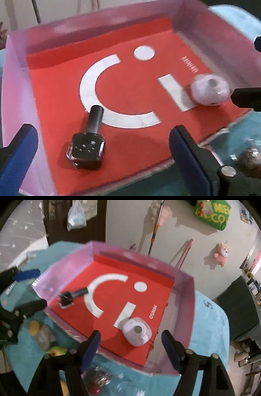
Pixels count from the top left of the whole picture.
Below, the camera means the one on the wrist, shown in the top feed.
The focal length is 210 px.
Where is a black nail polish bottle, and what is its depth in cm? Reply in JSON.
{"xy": [86, 149], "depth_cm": 19.3}
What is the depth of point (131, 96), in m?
0.269
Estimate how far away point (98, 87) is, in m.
0.283
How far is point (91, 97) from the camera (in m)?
0.270
